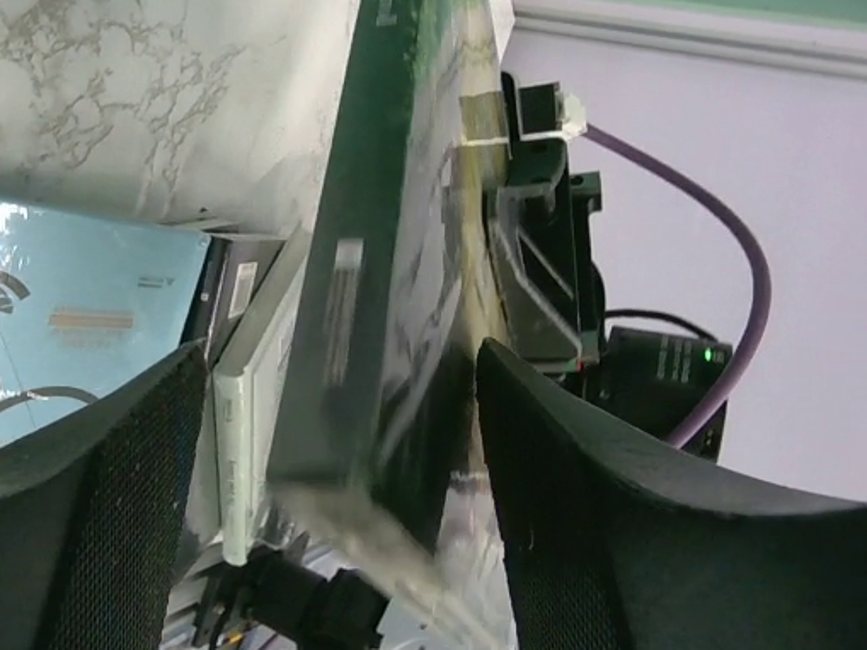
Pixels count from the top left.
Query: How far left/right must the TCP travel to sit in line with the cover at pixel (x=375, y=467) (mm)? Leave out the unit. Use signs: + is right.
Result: 6
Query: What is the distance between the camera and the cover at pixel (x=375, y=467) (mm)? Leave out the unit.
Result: 85
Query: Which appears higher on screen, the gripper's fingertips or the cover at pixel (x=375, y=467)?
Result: the gripper's fingertips
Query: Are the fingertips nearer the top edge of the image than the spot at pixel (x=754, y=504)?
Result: yes
